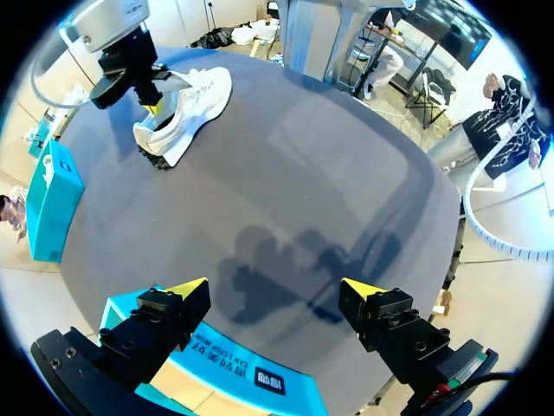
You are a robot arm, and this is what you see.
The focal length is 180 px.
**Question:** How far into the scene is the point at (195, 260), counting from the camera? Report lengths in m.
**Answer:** around 0.301 m

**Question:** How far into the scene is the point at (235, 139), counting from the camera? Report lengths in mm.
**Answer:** around 356 mm

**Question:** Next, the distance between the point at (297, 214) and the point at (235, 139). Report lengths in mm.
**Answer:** around 200 mm

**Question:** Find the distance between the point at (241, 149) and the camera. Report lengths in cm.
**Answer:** around 35.2 cm

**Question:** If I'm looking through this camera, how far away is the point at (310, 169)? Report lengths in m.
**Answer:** around 0.349 m

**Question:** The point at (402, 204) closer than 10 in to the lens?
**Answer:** no

